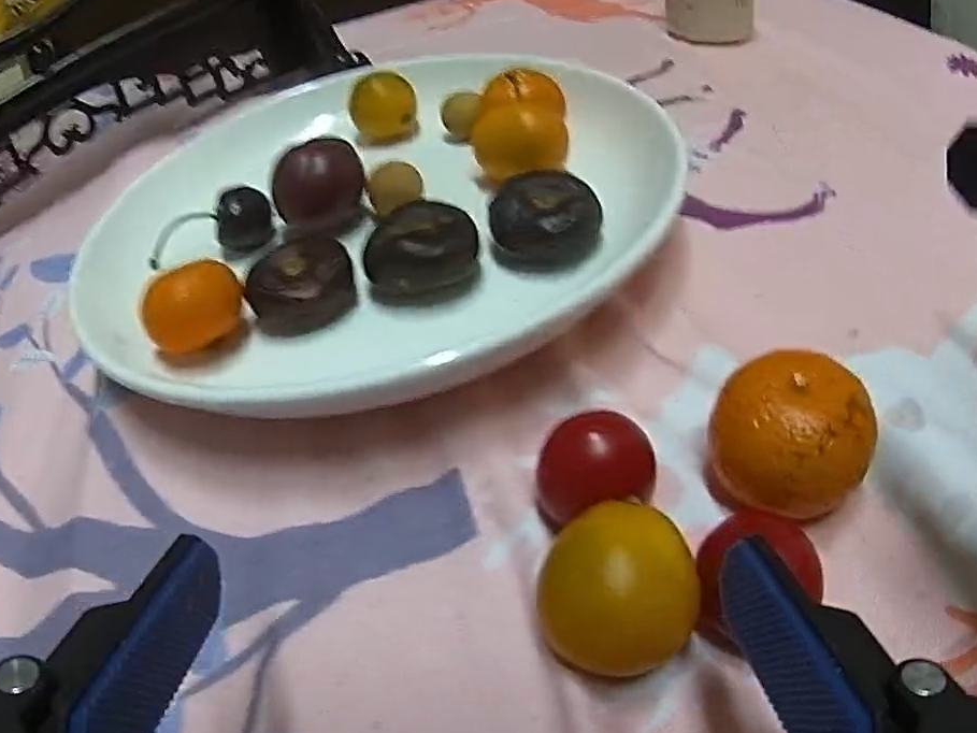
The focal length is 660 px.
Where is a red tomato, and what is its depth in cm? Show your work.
Position in the image: (595, 456)
Endpoints: (537, 480), (650, 444)
Span in the image = sqrt((650 - 537)^2 + (480 - 444)^2) = 119 px
True span ≈ 2.9 cm
Depth = focal length * true span / span in the image = 660 * 2.9 / 119 = 16.1 cm
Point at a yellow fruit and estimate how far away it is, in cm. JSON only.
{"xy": [619, 587], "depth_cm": 12.3}
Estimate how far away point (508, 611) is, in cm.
15.2
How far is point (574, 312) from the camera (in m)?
0.176
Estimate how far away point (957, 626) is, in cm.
12.1
